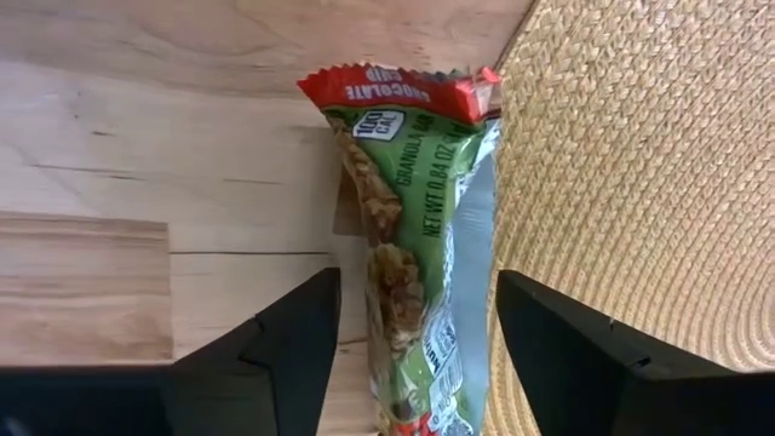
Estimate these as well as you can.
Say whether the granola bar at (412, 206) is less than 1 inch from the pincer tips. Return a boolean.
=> false
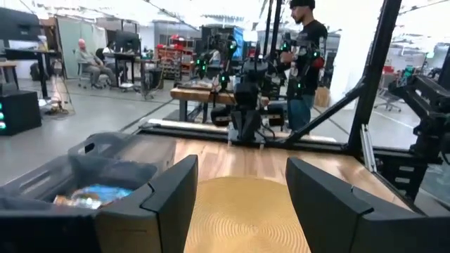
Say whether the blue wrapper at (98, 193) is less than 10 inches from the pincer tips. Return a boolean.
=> false
